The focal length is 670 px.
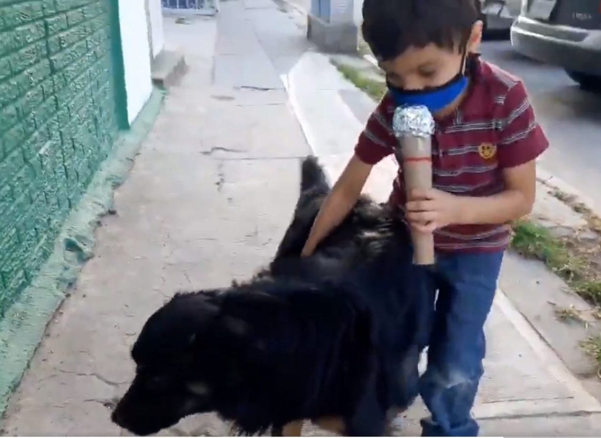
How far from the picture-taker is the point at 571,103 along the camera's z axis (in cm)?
668

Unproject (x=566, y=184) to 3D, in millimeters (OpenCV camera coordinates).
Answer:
(1808, -236, 4574)

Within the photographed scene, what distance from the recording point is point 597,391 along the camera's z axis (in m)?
2.51

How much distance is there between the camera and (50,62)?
10.9ft

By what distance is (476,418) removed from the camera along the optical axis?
233 cm

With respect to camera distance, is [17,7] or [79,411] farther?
[17,7]

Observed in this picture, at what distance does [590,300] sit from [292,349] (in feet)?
7.08

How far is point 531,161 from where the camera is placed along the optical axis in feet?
5.33

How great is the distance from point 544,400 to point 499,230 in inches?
36.8

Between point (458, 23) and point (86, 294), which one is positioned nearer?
point (458, 23)

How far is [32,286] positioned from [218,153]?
92.2 inches

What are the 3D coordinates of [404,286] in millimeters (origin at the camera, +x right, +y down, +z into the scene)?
(265, 173, 1726)

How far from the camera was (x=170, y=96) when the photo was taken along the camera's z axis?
6.62 meters

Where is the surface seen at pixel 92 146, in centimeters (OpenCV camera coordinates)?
(-127, -44, 413)

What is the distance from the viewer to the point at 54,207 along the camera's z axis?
10.8ft

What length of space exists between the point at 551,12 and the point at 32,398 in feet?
19.2

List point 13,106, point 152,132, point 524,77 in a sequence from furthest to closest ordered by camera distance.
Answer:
1. point 524,77
2. point 152,132
3. point 13,106

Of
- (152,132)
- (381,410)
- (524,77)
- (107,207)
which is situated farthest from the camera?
(524,77)

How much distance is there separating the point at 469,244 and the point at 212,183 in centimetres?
280

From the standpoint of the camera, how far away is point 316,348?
4.90 feet

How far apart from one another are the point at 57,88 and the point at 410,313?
8.00ft

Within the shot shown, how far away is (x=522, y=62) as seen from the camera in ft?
28.7
